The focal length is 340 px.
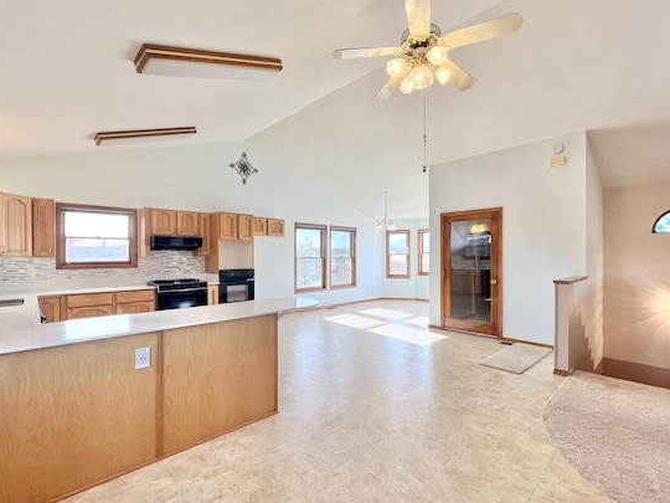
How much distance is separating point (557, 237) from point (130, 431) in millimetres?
5118

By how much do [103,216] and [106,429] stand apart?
411cm

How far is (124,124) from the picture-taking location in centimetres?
328

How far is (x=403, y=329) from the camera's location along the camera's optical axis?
19.5 ft

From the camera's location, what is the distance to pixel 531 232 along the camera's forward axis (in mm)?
4799

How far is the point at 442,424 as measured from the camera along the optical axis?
2640mm

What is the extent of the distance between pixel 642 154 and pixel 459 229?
8.39 ft

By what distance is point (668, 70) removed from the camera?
3.24m

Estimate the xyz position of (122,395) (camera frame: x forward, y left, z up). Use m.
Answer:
(2.03, 1.29, -0.88)

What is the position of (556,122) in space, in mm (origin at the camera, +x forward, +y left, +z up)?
(4283, -2791, 1620)

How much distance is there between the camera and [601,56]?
3219 millimetres

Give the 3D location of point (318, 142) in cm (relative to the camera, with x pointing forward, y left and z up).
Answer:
(615, 30, 197)

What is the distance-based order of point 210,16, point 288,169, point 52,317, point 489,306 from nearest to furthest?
point 210,16 < point 52,317 < point 489,306 < point 288,169

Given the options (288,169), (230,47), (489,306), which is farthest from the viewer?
(288,169)

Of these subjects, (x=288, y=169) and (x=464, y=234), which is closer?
(x=464, y=234)

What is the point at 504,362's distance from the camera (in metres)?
4.10

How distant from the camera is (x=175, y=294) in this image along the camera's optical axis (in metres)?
5.06

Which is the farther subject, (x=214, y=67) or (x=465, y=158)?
(x=465, y=158)

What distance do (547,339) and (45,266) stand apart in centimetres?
692

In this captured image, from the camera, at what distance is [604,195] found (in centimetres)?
585

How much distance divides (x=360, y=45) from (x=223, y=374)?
2701 millimetres

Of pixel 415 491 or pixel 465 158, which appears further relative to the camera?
pixel 465 158

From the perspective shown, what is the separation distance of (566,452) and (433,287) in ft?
12.3
